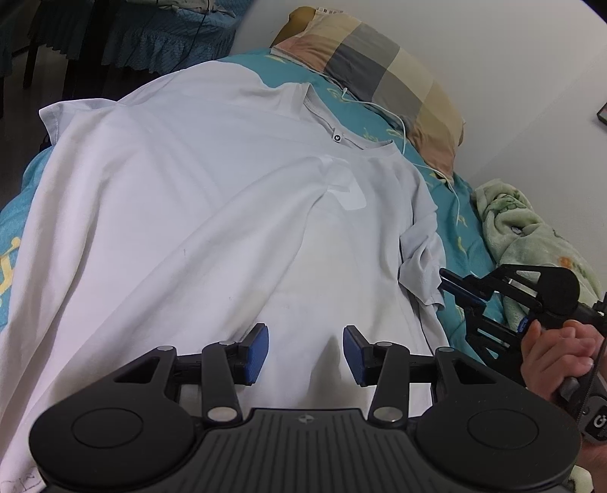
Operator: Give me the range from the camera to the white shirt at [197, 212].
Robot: 17.7 cm
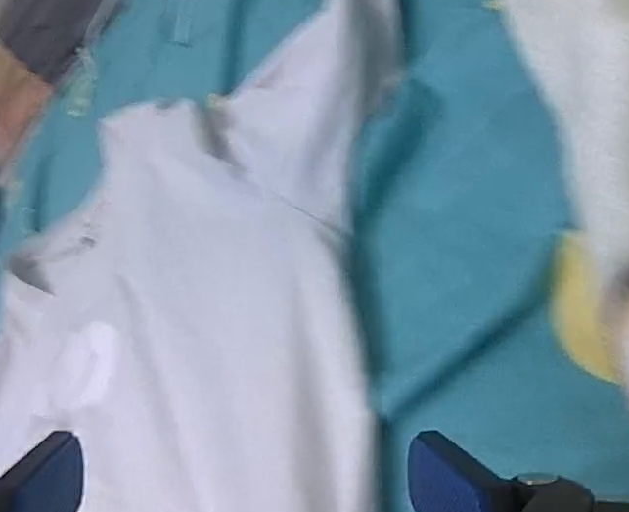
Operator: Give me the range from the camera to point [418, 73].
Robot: 41.7 cm
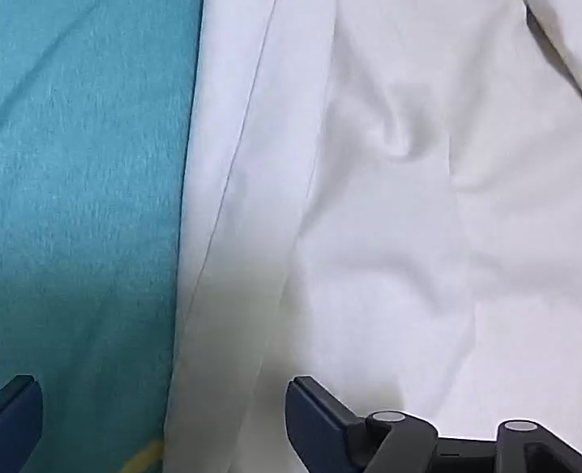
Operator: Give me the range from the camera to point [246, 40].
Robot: 20.1 cm
